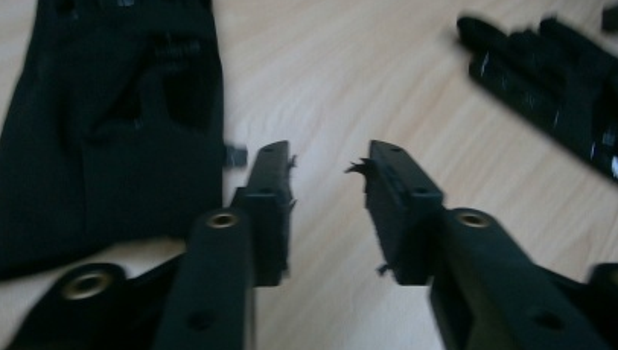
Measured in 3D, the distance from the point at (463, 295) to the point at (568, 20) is 29 cm.
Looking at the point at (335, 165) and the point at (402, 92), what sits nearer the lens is the point at (335, 165).
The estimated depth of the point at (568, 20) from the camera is 25 cm.
